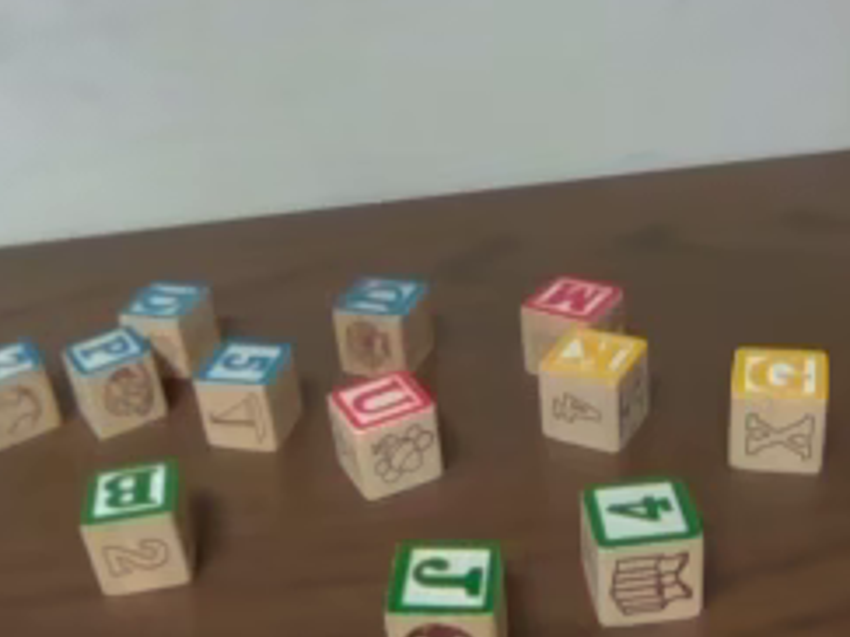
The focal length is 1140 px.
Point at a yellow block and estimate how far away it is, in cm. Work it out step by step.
Location: (774, 372)
Edges: (732, 371), (827, 377)
Size in pixels = √((827 − 732)² + (377 − 371)²) = 95 px
Actual size ≈ 3.0 cm
Depth = focal length × actual size ÷ size in pixels = 1140 × 3.0 ÷ 95 = 36.0 cm
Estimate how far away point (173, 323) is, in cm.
47.2
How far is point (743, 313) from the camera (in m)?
0.475
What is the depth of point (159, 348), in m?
0.481
